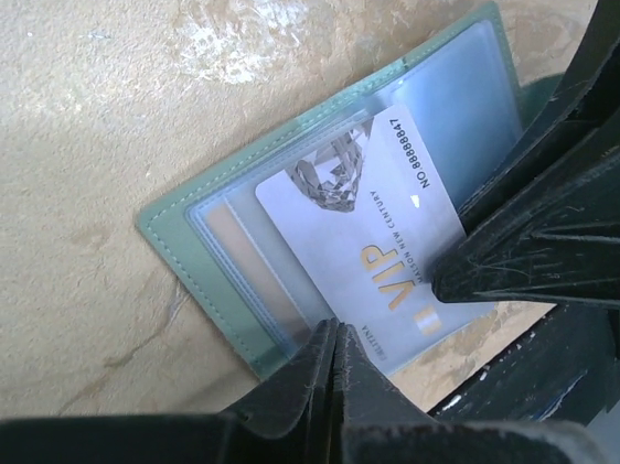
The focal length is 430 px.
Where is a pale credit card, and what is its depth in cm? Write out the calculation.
Location: (361, 209)
Opposite edges: (315, 284), (449, 199)
Apparent size = √((449 - 315)² + (284 - 199)²) = 159 px
Real size ≈ 5.3 cm
Depth = focal length × real size / apparent size = 430 × 5.3 / 159 = 14.3 cm
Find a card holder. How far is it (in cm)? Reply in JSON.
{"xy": [212, 229], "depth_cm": 13.6}
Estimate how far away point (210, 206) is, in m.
0.135
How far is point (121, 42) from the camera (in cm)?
11.6
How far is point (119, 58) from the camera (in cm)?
11.7
